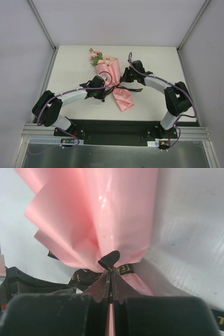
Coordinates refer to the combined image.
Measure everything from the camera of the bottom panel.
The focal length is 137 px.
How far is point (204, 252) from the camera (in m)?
0.16
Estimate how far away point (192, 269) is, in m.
0.17
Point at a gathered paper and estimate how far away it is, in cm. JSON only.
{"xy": [115, 213], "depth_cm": 13.8}
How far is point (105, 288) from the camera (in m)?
0.09
